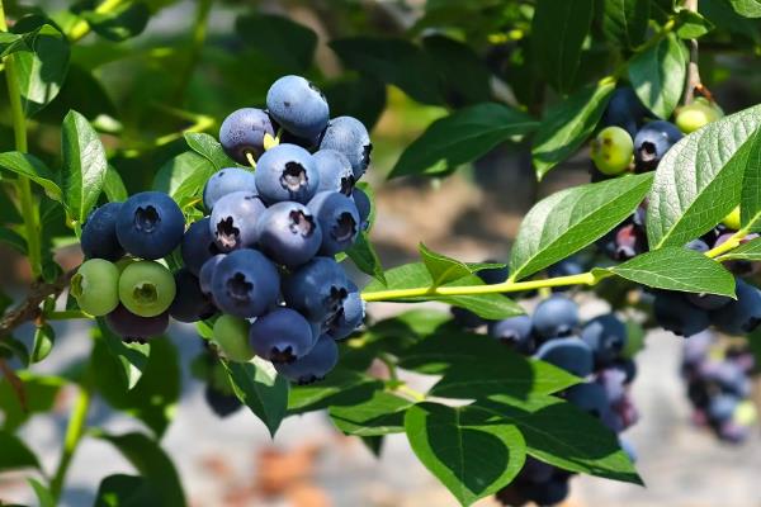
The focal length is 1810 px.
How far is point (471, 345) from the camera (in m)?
0.56
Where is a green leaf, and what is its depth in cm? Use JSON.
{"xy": [565, 436], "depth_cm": 49.6}
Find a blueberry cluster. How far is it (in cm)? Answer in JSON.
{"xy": [246, 241], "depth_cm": 39.5}
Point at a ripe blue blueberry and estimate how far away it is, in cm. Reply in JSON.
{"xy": [245, 283], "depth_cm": 39.0}
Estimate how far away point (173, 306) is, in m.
0.42
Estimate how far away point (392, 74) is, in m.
0.64
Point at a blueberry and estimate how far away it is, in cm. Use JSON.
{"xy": [150, 224], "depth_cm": 40.6}
